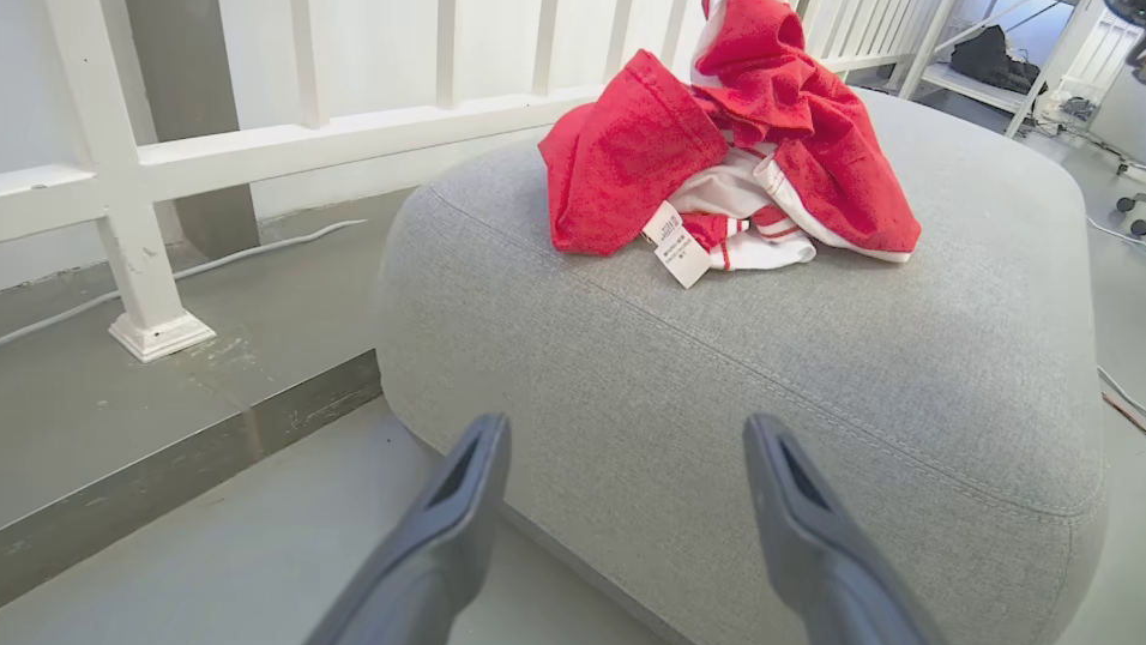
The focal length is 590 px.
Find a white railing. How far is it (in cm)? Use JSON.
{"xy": [24, 193], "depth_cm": 43.8}
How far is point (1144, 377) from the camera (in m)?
1.241
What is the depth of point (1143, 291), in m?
1.724
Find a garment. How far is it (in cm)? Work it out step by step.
Pixel: (754, 136)
Endpoints: (545, 137), (868, 121)
Size in pixels = sqrt((868 - 545)^2 + (137 - 121)^2) = 323 px
Actual size ≈ 21.2 cm
Depth = focal length * actual size / size in pixels = 590 * 21.2 / 323 = 38.7 cm
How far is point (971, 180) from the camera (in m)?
0.631
